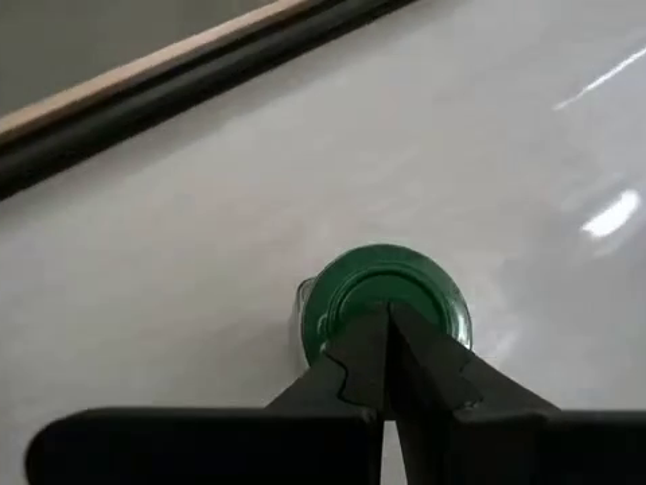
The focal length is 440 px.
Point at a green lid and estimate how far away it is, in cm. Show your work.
Location: (382, 274)
Opposite edges: (305, 309), (459, 292)
Apparent size = √((459 − 305)² + (309 − 292)²) = 155 px
Physical size ≈ 4.0 cm
Depth = focal length × physical size / apparent size = 440 × 4.0 / 155 = 11.4 cm
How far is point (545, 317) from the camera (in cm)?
22.4
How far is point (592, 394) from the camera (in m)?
0.215
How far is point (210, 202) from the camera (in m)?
0.214
